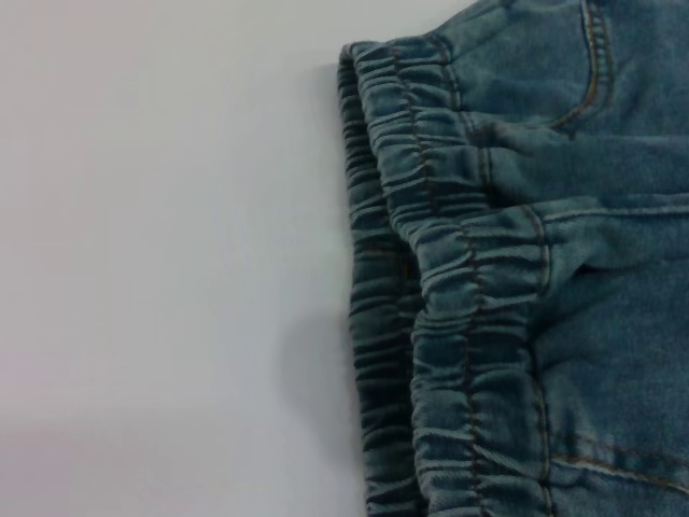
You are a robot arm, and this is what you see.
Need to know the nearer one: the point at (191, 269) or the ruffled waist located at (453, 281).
the ruffled waist located at (453, 281)
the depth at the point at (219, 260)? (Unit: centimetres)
~28.6cm
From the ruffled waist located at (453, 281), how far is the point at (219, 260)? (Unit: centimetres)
~10.9cm
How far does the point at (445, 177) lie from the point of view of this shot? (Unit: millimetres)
~287mm
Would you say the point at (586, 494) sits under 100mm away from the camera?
no
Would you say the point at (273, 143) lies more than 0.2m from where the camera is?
yes
